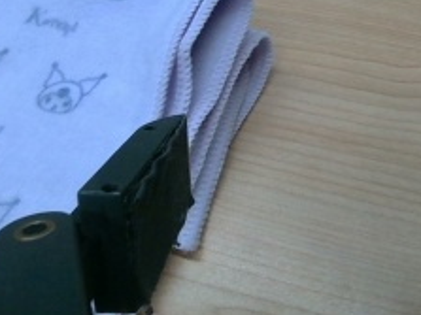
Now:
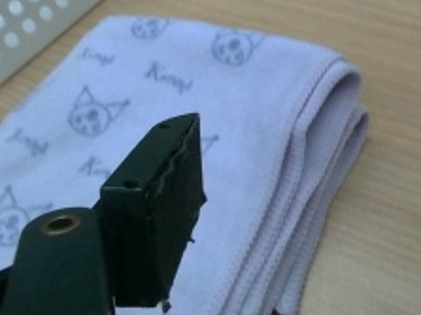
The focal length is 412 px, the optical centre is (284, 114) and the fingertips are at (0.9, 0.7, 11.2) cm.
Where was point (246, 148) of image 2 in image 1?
[134, 80]
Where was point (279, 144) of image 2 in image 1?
[163, 67]
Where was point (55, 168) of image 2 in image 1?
out of view
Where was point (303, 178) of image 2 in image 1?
[193, 103]
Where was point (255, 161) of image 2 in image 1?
[142, 91]
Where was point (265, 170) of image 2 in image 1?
[150, 98]
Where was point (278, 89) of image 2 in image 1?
[164, 15]
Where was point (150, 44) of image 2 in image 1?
out of view
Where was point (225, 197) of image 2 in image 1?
[112, 132]
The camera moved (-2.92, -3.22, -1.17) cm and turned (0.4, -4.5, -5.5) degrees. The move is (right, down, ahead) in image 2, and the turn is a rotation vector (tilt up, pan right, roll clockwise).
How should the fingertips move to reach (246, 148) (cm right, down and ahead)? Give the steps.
In image 1: (134, 80)
Lens distortion: small
Without the rotation = (134, 80) rotated by (-0.4, 4.5, 5.5) degrees = (173, 71)
Parallax in y = 71 - 148 = -77 px
Pixels from centre = 71 - 114 = -43 px
Depth = (focal length × move down - pixels from centre × move ahead) / parallax = (412 × (-3.22) - (-43) × (-1.17)) / (-77) = (-1326.64 - 50.31) / (-77) = -1376.95 / (-77) = 17.9 cm
Right of the camera = (x - centre x) × depth / focal length = (246 - 284) × 17.9 / 412 = -1.7 cm
Down from the camera = (y - centre y) × depth / focal length = (148 - 114) × 17.9 / 412 = 1.5 cm
Offset = (right, down, depth) - fingertips = (-1.7, 1.5, 17.9) - (0.9, 0.7, 11.2) = (-2.6, 0.8, 6.7) cm
Would the fingertips close on that exact spot? no
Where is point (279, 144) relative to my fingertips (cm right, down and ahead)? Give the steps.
In image 1: (163, 67)
Lens distortion: small
Without the rotation = (163, 67) rotated by (-0.4, 4.5, 5.5) degrees = (202, 61)
Parallax in y = 61 - 144 = -83 px
Pixels from centre = 61 - 114 = -53 px
Depth = (focal length × move down - pixels from centre × move ahead) / parallax = (412 × (-3.22) - (-53) × (-1.17)) / (-83) = (-1326.64 - 62.01) / (-83) = -1388.65 / (-83) = 16.7 cm
Right of the camera = (x - centre x) × depth / focal length = (279 - 284) × 16.7 / 412 = -0.2 cm
Down from the camera = (y - centre y) × depth / focal length = (144 - 114) × 16.7 / 412 = 1.2 cm
Offset = (right, down, depth) - fingertips = (-0.2, 1.2, 16.7) - (0.9, 0.7, 11.2) = (-1.1, 0.5, 5.5) cm
Would the fingertips close on that exact spot? no
